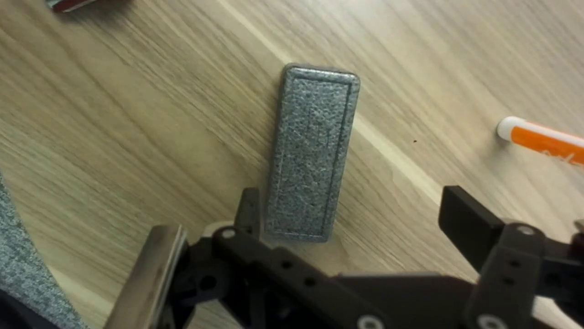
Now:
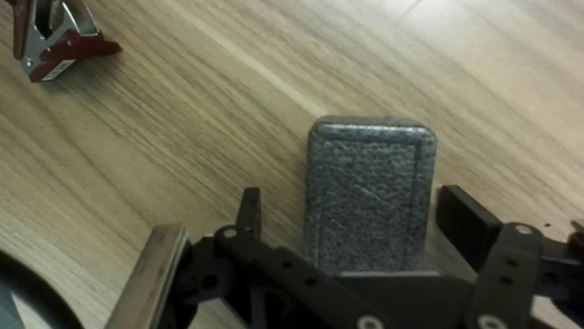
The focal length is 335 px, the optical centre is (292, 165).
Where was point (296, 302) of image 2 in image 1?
on the gripper
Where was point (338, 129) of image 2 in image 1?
[304, 71]
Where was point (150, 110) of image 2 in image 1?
[156, 47]
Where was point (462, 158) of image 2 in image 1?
[373, 98]
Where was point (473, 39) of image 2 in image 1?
[385, 23]
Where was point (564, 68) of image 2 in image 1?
[431, 46]
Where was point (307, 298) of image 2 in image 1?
on the gripper
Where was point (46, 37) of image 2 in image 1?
out of view
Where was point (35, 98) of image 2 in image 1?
[47, 26]
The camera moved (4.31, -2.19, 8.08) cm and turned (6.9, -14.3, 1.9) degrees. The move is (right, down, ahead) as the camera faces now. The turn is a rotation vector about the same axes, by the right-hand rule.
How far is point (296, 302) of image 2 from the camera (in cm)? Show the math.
Same point in image 1: it moves with the camera, so can't triangulate
Depth by eye ≈ 7.9 cm
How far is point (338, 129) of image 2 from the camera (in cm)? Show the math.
Same point in image 1: (304, 71)
Lens distortion: small
With the camera's turn undone = (304, 71) rotated by (-6.9, 14.3, -1.9) degrees = (386, 109)
Shift in x = 386 − 338 = 48 px
Pixels from centre = 386 − 292 = 94 px
Depth = (focal length × move right − pixels from centre × move ahead) ÷ shift = (335 × 4.31 − 94 × 8.08) ÷ 48 = (1443.85 − 759.52) ÷ 48 = 684.33 ÷ 48 = 14.3 cm
